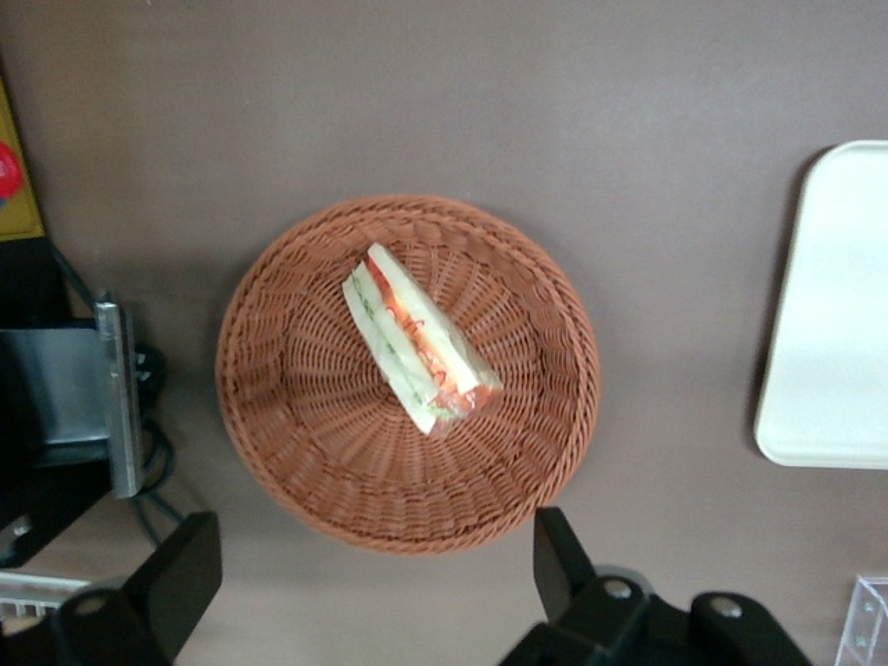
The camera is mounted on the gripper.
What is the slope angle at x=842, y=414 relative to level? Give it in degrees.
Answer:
1
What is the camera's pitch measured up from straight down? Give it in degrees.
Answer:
16
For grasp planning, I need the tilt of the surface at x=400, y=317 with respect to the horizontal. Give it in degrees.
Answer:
46
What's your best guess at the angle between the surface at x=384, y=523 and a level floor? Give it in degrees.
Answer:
57
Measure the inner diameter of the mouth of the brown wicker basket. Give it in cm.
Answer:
27.3
